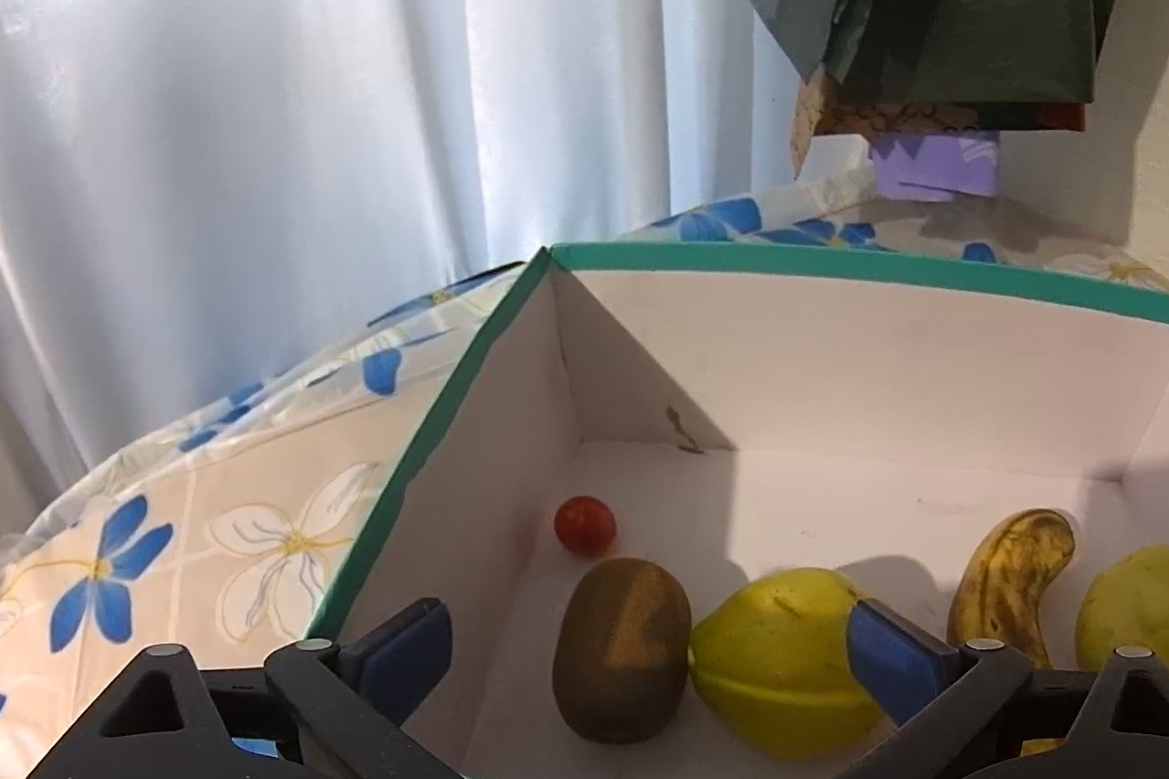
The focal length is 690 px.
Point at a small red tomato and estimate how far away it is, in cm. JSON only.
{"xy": [586, 526], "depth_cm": 27.3}
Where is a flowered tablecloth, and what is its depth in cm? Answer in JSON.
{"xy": [188, 514], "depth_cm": 32.2}
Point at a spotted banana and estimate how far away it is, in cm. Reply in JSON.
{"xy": [1011, 579], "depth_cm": 21.7}
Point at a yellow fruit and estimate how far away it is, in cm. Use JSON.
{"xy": [782, 661], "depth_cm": 18.6}
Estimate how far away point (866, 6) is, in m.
0.268
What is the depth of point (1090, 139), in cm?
42.0
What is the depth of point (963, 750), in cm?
6.6
